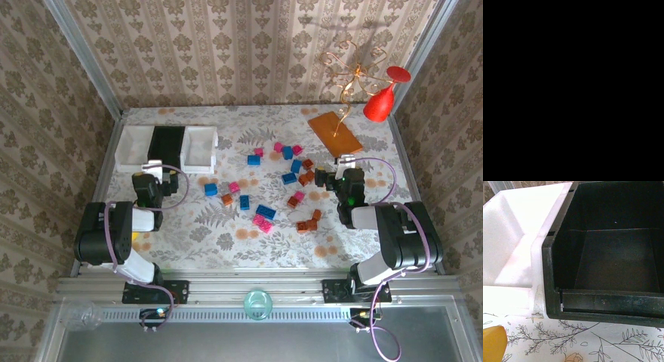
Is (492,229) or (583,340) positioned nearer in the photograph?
(583,340)

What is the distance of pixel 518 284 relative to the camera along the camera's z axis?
223 millimetres

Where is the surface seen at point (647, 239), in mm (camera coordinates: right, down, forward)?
(109, -47, 229)

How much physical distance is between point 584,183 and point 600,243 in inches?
3.39

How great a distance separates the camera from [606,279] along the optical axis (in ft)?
0.644

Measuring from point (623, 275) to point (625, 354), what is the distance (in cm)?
9.1

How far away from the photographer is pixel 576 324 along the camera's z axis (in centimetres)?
16.7

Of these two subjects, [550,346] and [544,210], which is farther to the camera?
[544,210]

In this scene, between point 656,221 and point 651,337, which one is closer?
point 651,337

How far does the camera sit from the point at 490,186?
0.405 meters

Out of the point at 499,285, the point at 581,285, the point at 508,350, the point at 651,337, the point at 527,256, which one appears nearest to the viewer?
the point at 651,337

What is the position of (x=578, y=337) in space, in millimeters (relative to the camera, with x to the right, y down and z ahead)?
(5, 66, 157)

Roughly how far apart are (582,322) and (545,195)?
0.191 metres

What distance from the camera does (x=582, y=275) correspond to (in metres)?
0.209

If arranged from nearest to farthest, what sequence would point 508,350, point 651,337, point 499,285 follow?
point 651,337
point 508,350
point 499,285

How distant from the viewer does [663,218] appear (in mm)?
168

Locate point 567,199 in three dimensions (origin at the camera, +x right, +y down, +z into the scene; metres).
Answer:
(-0.007, -0.086, 0.191)

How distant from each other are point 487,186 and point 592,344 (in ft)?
1.415

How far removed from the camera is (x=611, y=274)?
20.0cm

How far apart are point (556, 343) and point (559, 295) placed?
0.057 m

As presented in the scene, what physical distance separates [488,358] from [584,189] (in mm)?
220

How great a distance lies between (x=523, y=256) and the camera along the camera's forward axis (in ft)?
0.866

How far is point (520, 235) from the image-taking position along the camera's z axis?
0.297 meters
